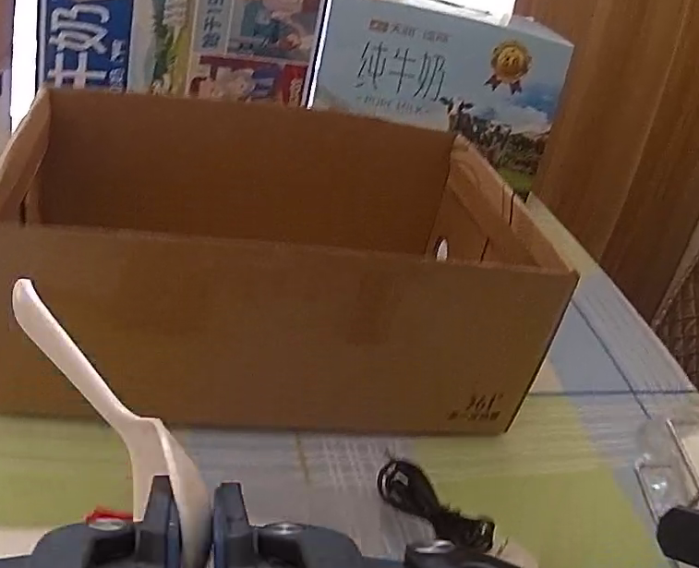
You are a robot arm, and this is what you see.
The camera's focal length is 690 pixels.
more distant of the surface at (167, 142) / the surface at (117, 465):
The surface at (167, 142)
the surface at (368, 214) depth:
577 mm
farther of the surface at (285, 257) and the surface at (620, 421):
The surface at (620, 421)
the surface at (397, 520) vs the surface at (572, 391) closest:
The surface at (397, 520)
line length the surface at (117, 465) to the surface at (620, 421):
373 mm
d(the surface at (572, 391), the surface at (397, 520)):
216 mm
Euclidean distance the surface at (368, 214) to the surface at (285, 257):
248 mm
